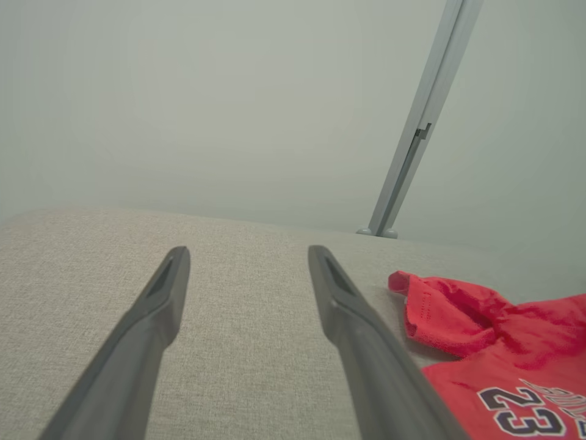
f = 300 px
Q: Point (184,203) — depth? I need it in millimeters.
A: 680
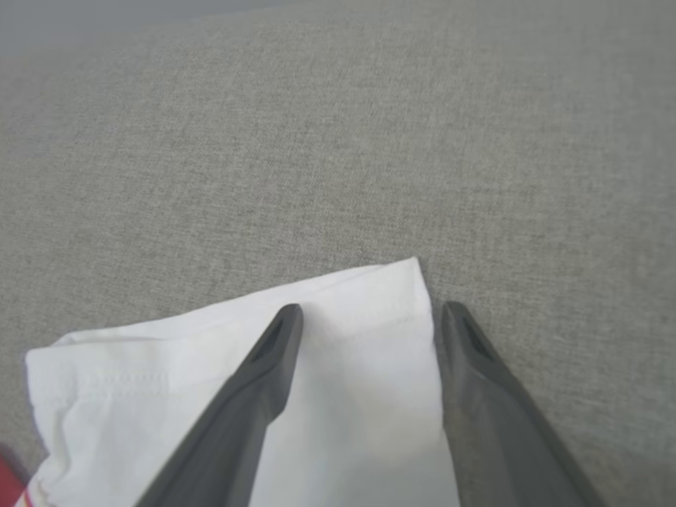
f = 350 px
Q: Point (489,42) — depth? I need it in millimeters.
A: 121
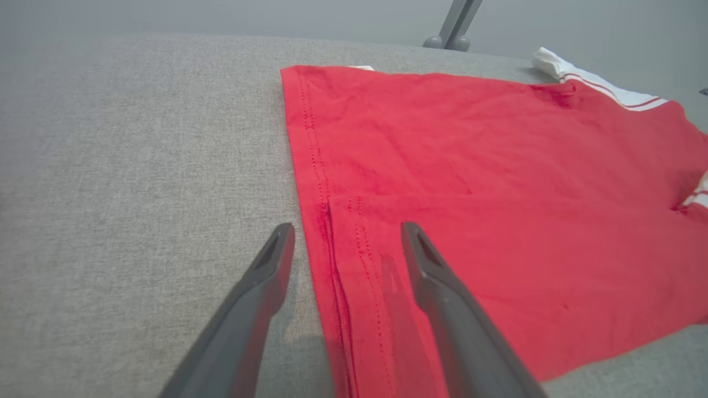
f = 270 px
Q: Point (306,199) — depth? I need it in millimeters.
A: 147
